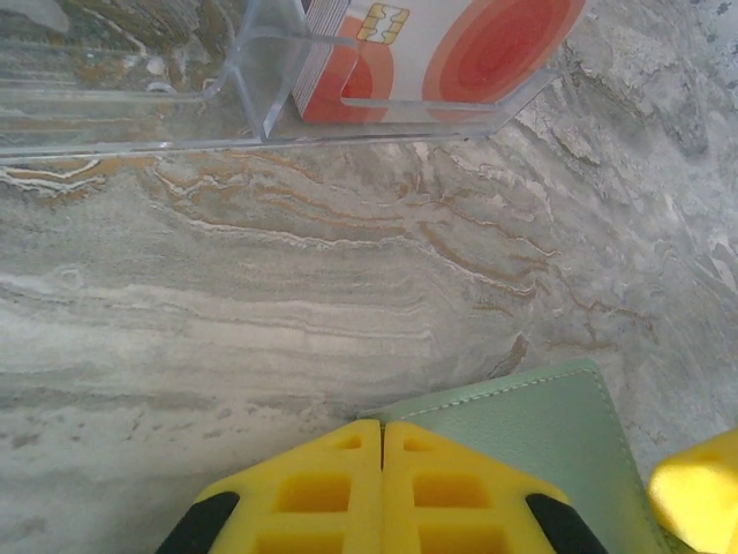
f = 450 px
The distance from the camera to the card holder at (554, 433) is 12.3 centimetres.
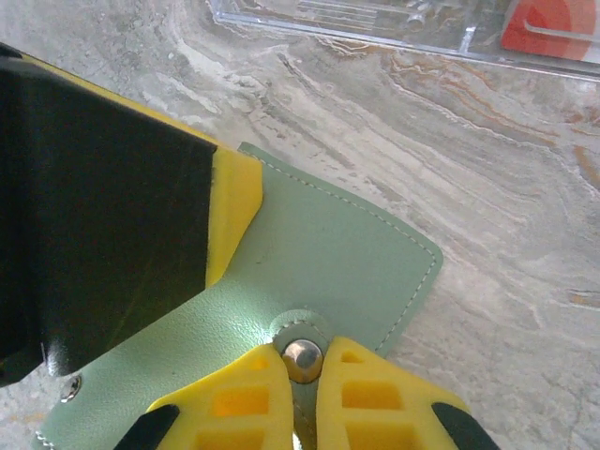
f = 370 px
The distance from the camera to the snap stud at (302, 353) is 8.7 centimetres.
